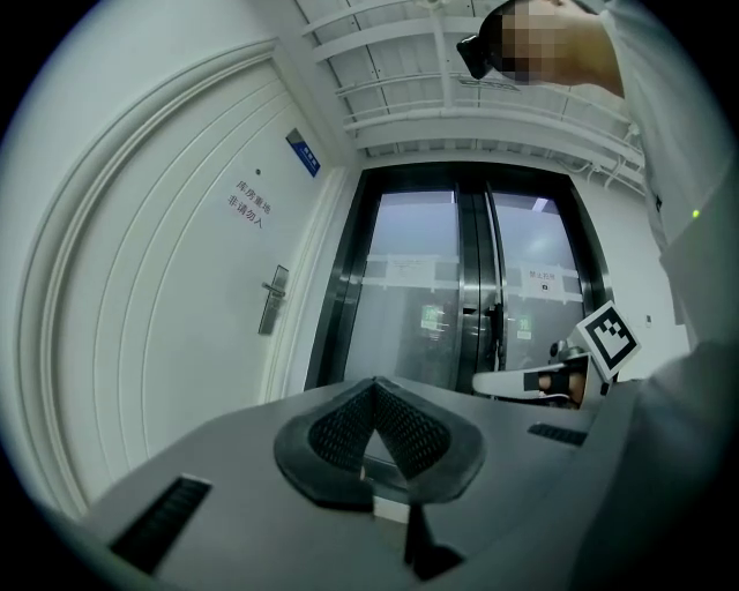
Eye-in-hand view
Q: Please tell me the depth of the spot at (358, 320) as seen from the camera. Roughly is fine. Tell me briefly.
A: Estimated at 45 inches.
Q: From where this photo was taken, how far away is the spot at (497, 194)? Roughly is fine. Tell me briefly.
A: It's roughly 43 inches from the lens.
Q: So which is further, the spot at (215, 222) or the spot at (355, 164)? Tell me briefly.
A: The spot at (355, 164) is deeper.
Q: So how far away from us is the spot at (447, 180) in this picture? Roughly is fine. Tell me briefly.
A: Its depth is about 51 inches.
Q: how much further is the spot at (388, 255) than the spot at (232, 217) from the cam
Roughly is fine. Tell me briefly.
A: It's 27 inches deeper.
